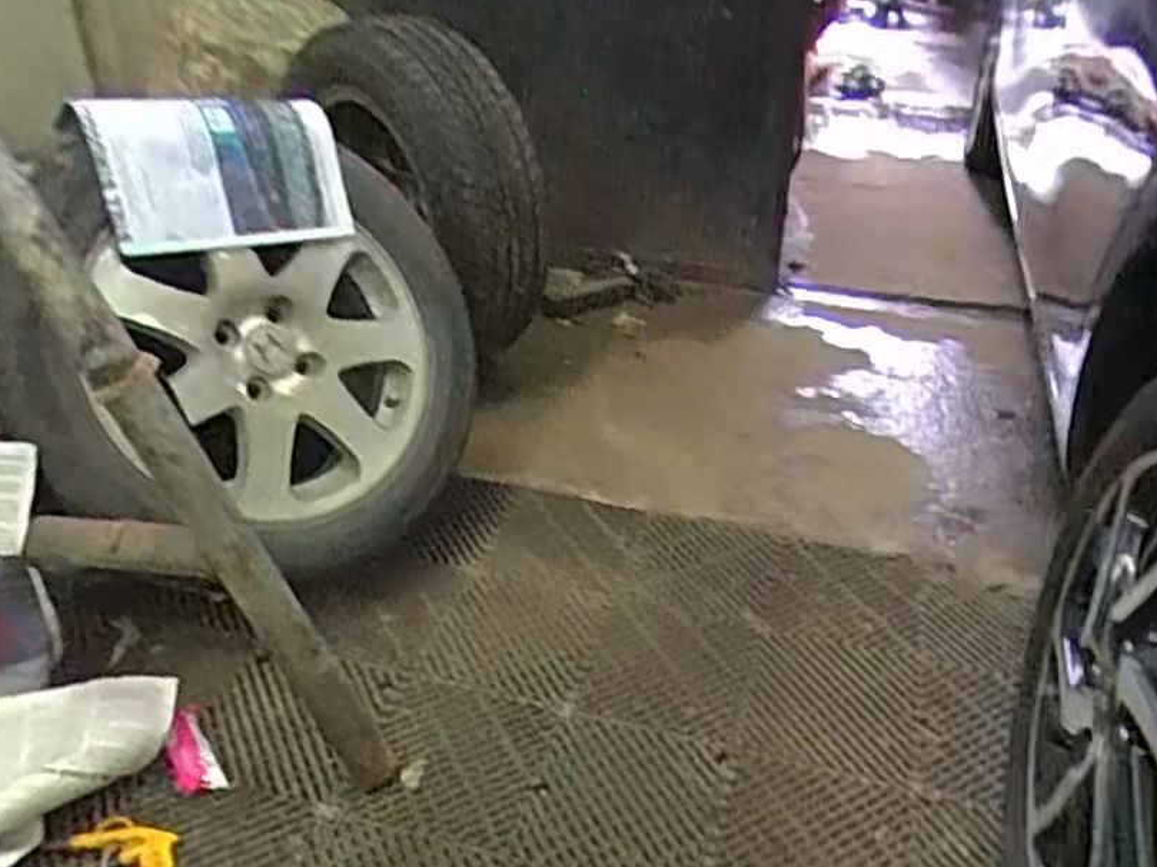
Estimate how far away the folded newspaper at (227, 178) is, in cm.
107.2
